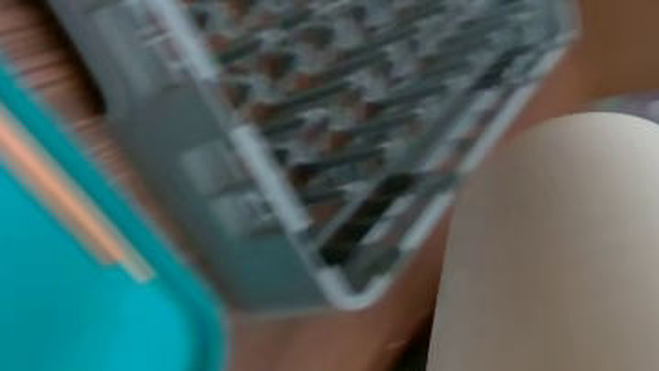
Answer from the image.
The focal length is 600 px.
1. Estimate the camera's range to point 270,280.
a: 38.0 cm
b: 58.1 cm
a
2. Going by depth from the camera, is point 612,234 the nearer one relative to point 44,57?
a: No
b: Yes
b
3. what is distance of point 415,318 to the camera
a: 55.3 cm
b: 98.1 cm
a
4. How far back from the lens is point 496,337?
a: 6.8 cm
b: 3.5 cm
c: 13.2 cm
a
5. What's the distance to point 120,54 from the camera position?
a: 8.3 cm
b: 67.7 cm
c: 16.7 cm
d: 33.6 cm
d
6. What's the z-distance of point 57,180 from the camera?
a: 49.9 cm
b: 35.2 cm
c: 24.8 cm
b
